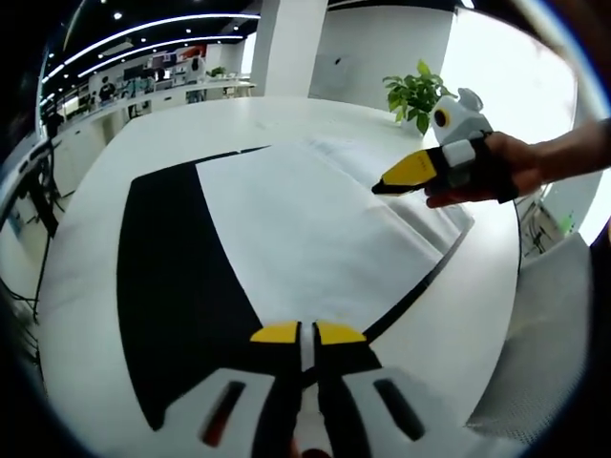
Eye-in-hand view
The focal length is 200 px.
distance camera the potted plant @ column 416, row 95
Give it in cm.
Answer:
62.8
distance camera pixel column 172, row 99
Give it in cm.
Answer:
138.1
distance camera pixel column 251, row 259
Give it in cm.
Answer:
15.6
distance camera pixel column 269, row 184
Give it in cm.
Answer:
23.5
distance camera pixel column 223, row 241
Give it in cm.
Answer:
16.5
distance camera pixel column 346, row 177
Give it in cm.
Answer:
26.6
